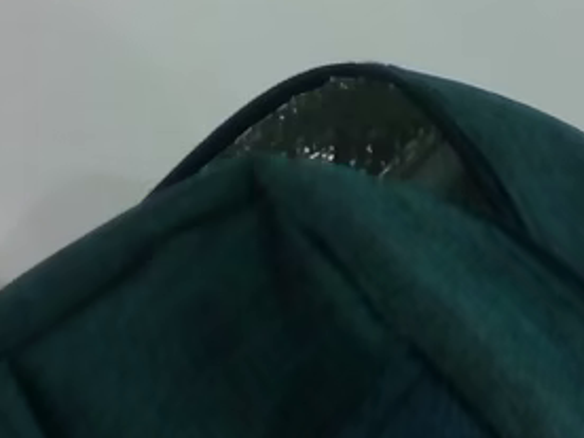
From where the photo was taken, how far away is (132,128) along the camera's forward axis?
43.6cm

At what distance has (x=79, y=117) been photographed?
0.422m

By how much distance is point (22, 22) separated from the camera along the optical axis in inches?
16.86

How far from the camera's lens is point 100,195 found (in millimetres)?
410

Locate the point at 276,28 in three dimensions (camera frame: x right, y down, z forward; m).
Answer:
(-0.007, -0.078, 0.521)

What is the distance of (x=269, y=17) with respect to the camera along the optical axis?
522 millimetres

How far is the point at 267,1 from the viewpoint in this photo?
1.730ft

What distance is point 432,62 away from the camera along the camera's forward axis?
1.926ft

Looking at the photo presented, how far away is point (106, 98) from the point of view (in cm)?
43.5

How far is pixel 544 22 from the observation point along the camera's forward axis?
2.241ft

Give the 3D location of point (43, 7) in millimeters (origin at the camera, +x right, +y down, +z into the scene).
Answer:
(-84, -72, 438)
